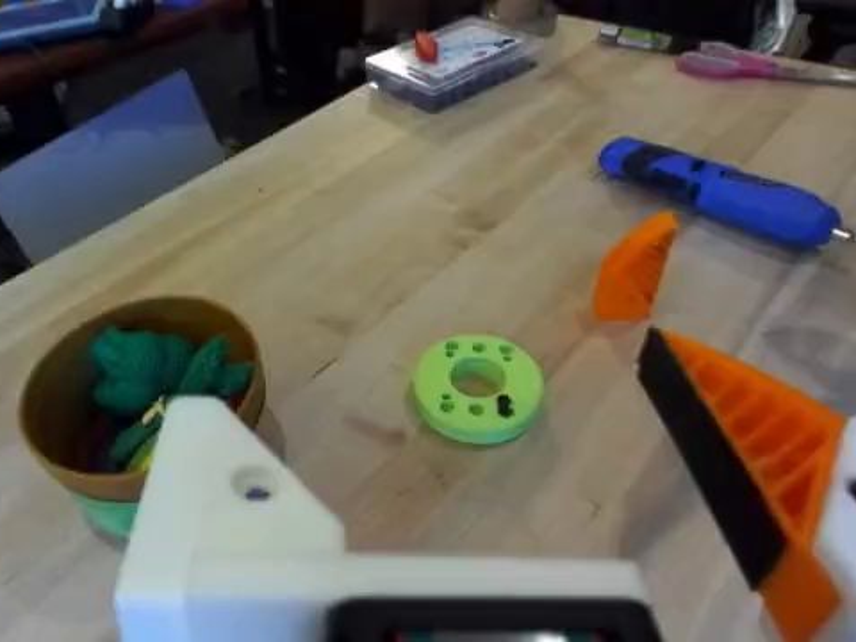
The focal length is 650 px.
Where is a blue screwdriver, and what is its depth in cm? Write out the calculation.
Location: (755, 204)
Opposite edges: (719, 220), (736, 170)
Span in pixels = √((736 − 719)² + (220 − 170)²) = 53 px
True span ≈ 4.5 cm
Distance = focal length × true span / span in pixels = 650 × 4.5 / 53 = 55.2 cm
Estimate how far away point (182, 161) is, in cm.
173.2
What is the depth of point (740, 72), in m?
0.778
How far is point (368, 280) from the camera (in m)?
0.570
